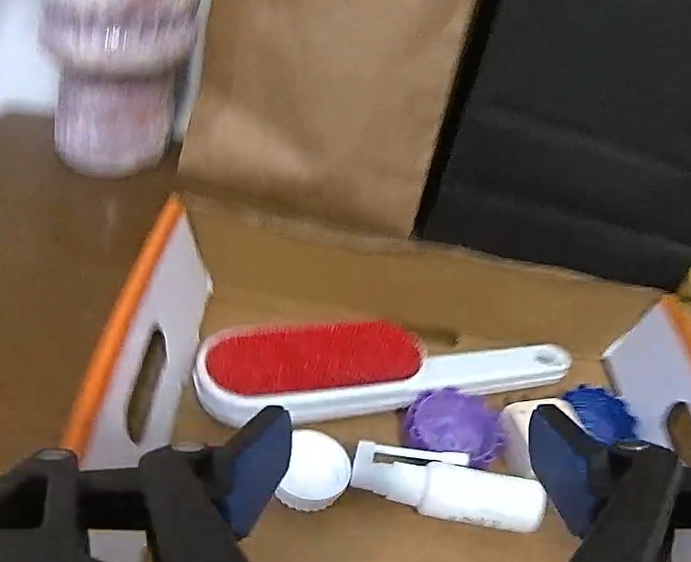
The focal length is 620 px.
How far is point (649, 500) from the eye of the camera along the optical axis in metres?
0.078

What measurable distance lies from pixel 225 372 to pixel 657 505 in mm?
261

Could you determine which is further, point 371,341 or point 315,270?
point 315,270

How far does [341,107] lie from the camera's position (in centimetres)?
46.8

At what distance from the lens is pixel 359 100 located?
0.463 m

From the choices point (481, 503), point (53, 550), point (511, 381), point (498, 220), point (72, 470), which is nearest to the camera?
point (53, 550)

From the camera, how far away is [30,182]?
18.04 inches

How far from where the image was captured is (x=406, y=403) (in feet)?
1.120

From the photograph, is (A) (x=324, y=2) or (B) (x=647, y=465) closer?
(B) (x=647, y=465)

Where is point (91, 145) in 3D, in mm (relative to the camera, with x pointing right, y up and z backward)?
(-214, 110, -474)

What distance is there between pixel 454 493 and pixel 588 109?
11.47 inches

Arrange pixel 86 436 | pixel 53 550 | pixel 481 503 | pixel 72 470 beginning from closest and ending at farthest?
pixel 53 550 < pixel 72 470 < pixel 86 436 < pixel 481 503

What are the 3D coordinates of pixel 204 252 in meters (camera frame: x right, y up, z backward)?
(-0.088, 0.017, -0.376)

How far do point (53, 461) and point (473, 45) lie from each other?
0.412 m

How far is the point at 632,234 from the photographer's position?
0.464 meters

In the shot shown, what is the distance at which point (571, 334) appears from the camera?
1.335 feet

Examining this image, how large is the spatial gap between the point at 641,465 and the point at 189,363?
11.38 inches

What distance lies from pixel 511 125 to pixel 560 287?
128 mm

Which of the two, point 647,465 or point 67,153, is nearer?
point 647,465

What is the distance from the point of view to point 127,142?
1.579ft

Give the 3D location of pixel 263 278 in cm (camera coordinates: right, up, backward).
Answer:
(-5.2, 0.2, -38.5)

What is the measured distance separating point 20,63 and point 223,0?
0.849ft

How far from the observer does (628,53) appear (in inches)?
15.07
